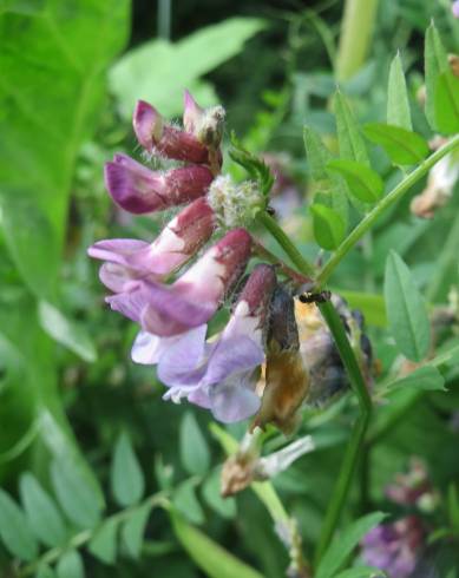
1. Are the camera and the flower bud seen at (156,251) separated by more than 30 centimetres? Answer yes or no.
no
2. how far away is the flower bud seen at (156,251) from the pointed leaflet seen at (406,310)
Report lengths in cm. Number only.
3.8
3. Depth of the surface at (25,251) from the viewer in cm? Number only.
27.4
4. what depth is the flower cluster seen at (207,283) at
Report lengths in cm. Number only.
15.9
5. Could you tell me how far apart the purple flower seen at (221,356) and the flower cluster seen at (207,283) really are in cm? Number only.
0.8
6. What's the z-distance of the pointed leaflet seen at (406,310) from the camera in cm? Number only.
18.4
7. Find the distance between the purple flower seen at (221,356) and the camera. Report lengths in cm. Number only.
15.9
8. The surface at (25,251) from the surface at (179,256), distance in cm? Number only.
11.7
